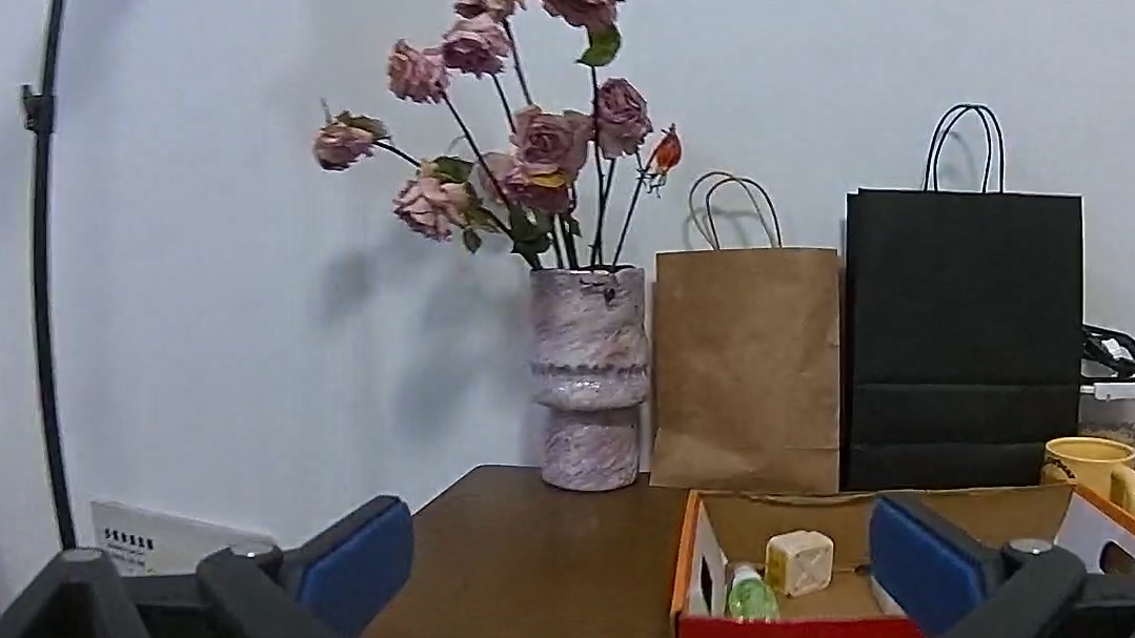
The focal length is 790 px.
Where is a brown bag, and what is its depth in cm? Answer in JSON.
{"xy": [744, 324], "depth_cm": 85.7}
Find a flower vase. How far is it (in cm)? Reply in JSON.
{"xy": [586, 314], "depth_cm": 81.5}
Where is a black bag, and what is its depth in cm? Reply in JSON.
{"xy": [960, 347], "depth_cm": 77.1}
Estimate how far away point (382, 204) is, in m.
0.98
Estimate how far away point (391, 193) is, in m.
0.97
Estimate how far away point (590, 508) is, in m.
0.79
